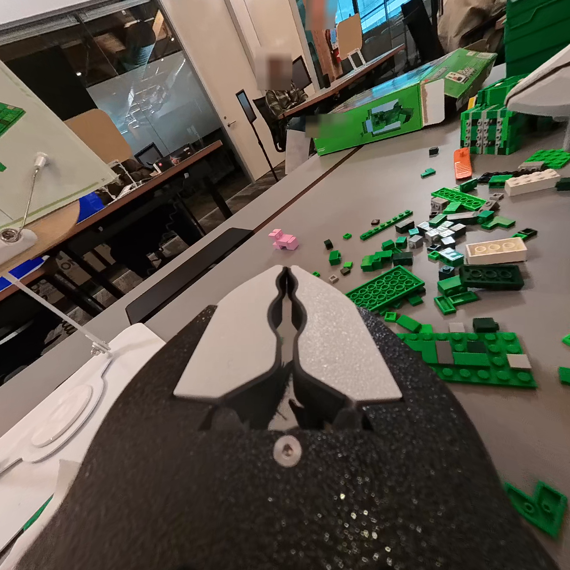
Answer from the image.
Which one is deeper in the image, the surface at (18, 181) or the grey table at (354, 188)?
the grey table at (354, 188)

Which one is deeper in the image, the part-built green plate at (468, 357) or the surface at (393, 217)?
the surface at (393, 217)

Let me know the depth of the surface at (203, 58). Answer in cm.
331.7 cm

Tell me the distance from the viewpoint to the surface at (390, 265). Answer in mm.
228 mm

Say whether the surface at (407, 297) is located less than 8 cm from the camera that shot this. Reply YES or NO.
NO

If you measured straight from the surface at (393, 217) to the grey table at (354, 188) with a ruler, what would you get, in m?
0.136 m

